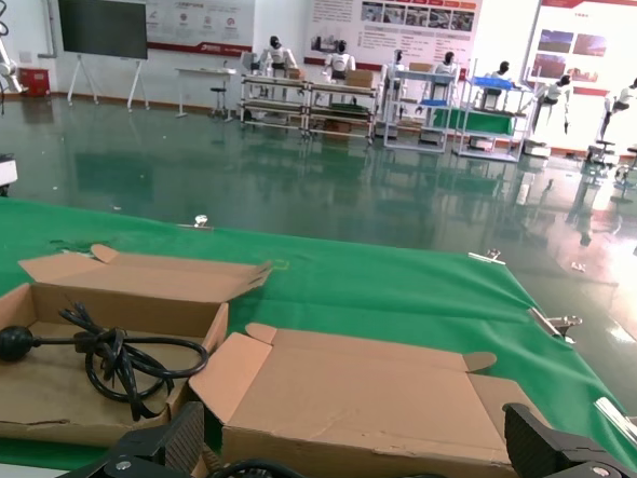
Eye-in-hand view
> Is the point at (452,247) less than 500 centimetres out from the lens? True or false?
true
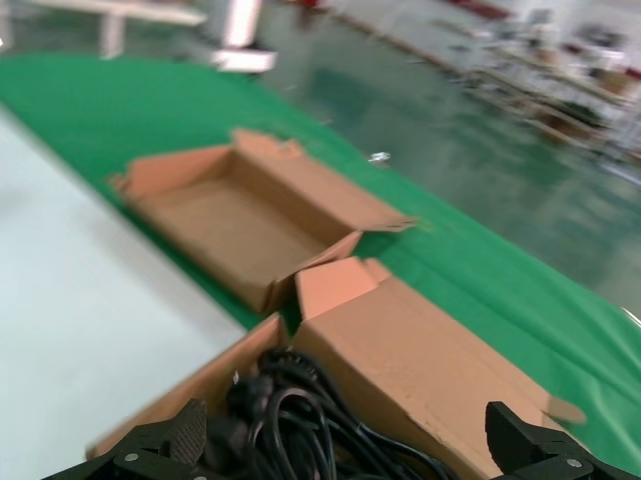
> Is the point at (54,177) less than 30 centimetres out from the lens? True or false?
false
